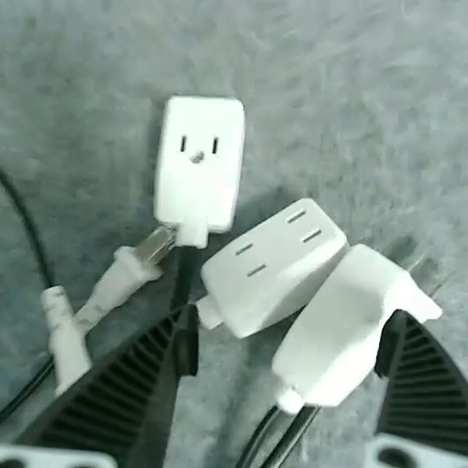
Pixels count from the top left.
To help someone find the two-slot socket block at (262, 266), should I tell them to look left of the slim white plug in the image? no
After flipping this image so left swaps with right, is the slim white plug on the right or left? right
